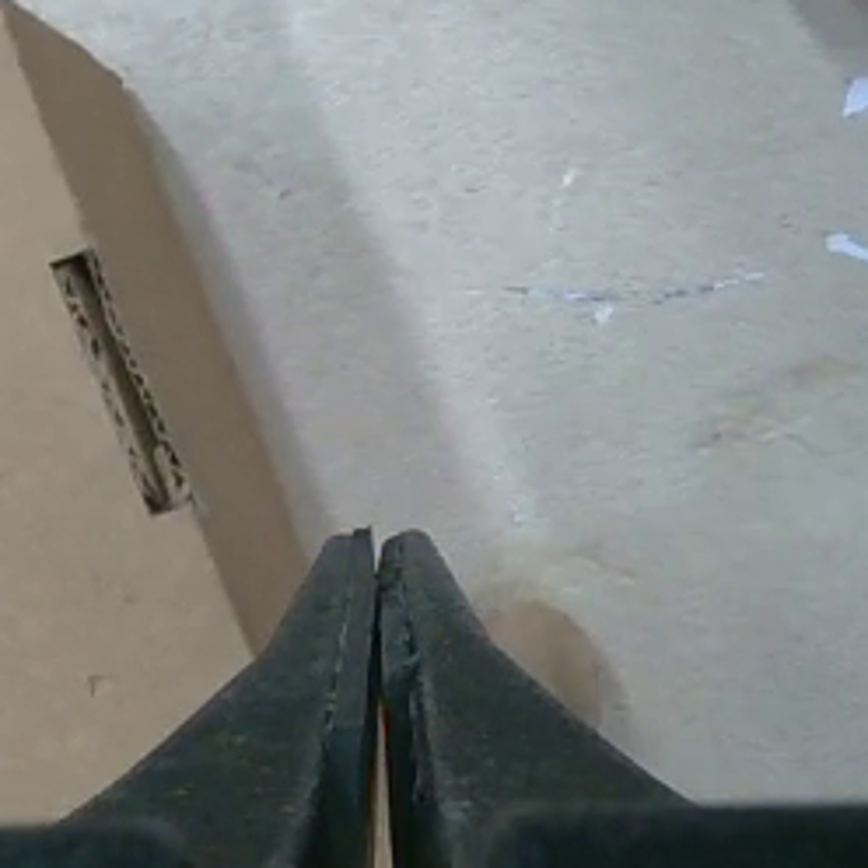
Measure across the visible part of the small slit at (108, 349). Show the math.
Physical size ≈ 3.0 cm
Edge pixels: (70, 253), (173, 510)
Size in the image = sqrt((173 - 70)^2 + (510 - 253)^2) = 277 px
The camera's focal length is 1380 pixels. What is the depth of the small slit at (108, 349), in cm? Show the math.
Distance = focal length * physical size / size in the image = 1380 * 3.0 / 277 = 14.9 cm
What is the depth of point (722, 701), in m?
0.198
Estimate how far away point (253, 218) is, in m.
0.201
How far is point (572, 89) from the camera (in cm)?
19.7
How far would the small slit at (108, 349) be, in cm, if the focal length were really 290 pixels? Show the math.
Distance = focal length * physical size / size in the image = 290 * 3.0 / 277 = 3.1 cm
